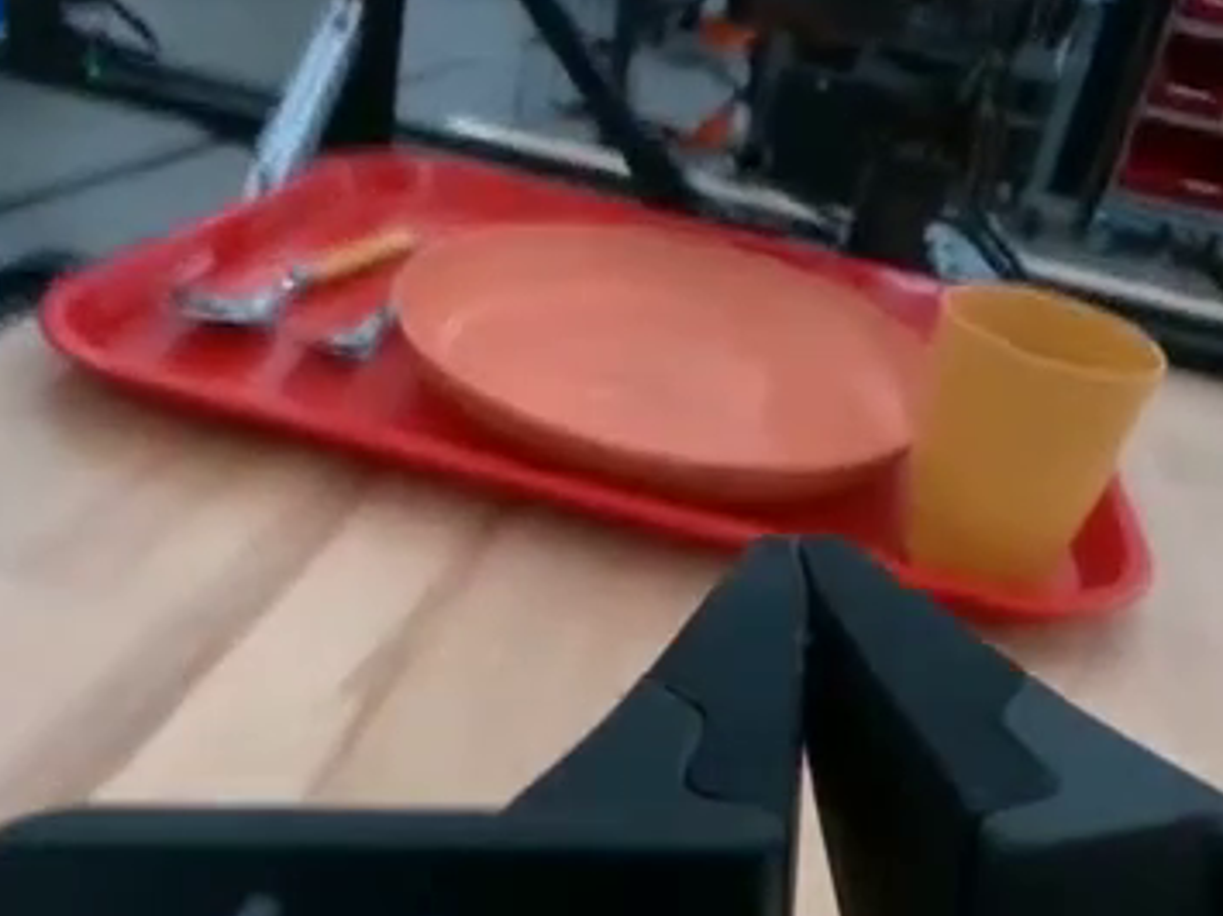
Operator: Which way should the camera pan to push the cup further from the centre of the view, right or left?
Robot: Left
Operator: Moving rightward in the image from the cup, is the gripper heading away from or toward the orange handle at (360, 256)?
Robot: Away from
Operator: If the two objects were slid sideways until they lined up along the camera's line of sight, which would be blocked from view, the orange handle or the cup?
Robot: The orange handle
